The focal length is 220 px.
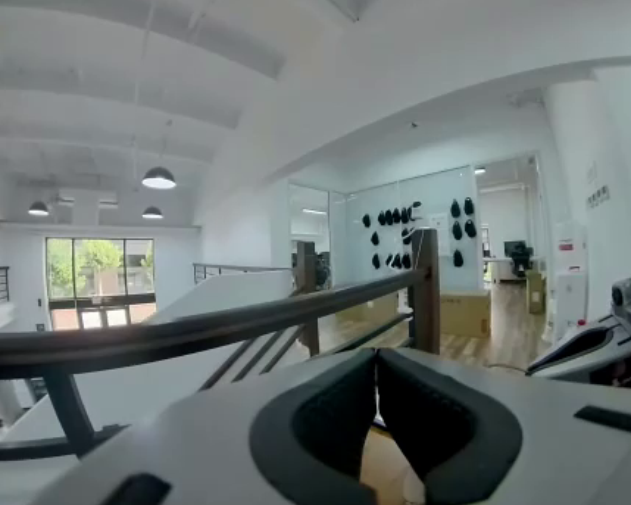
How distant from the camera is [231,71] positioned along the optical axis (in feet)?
8.375

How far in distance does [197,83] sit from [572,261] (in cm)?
500.4

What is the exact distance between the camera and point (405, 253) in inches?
131.70

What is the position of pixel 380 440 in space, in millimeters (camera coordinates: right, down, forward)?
(114, 407, 384)

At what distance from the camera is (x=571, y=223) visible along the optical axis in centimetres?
111.7

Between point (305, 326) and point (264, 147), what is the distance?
2.280 m

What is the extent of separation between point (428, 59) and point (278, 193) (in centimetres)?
263.2

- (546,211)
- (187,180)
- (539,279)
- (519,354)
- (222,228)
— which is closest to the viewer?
(519,354)

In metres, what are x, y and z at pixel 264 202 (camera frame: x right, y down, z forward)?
(-0.784, -0.739, 3.349)

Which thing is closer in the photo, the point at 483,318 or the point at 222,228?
the point at 483,318

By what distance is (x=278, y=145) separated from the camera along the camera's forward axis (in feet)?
8.352

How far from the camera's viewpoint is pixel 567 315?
113.3 centimetres

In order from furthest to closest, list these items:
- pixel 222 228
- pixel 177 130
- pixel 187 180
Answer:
pixel 187 180 > pixel 222 228 > pixel 177 130

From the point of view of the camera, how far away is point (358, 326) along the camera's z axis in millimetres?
3336

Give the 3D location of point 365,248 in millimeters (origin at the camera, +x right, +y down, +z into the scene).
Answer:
(897, -77, 3949)

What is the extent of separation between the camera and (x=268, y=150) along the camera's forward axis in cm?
272.8

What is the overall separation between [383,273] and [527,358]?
2.513m

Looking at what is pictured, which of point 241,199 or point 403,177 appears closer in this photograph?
point 403,177

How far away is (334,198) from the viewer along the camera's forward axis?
4158mm

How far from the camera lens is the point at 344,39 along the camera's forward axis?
1714 mm

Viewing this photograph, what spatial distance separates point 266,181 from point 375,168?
1941mm

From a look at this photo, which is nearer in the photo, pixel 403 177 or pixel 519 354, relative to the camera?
pixel 519 354

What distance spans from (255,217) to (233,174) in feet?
2.812
